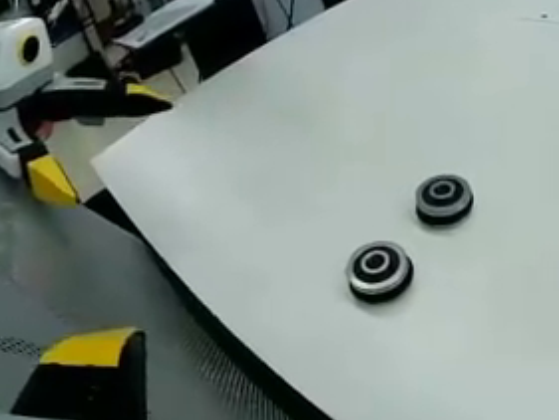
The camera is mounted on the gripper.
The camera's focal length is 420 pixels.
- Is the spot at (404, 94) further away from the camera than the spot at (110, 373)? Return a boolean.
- True
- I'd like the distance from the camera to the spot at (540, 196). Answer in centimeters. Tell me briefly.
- Around 27.2 centimeters.
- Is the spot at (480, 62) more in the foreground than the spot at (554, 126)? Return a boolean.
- False
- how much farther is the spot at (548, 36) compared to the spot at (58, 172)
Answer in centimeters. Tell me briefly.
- 15.8 centimeters farther.
